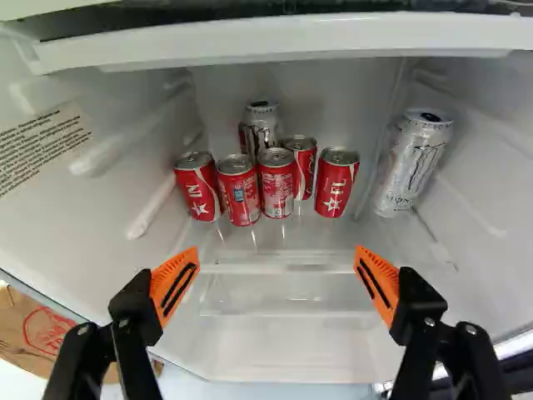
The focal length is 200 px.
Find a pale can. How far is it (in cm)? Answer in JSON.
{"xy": [411, 162], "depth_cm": 25.5}
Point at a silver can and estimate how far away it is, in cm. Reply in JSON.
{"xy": [261, 117], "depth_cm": 28.6}
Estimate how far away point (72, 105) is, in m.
0.152
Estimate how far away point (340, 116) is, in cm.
39.2
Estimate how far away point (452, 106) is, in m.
0.249
